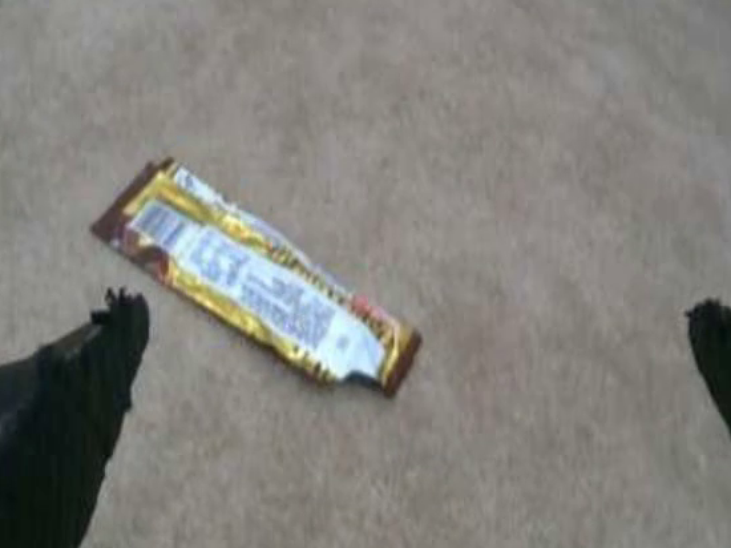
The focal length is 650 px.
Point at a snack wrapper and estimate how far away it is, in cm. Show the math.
Location: (206, 248)
Opposite edges: (123, 191), (401, 381)
Span in pixels = sqrt((401 - 123)^2 + (381 - 191)^2) = 337 px
True span ≈ 20.7 cm
Depth = focal length * true span / span in pixels = 650 * 20.7 / 337 = 39.9 cm
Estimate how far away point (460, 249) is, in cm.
49.0
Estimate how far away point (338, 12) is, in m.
0.64
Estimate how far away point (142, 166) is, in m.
0.46
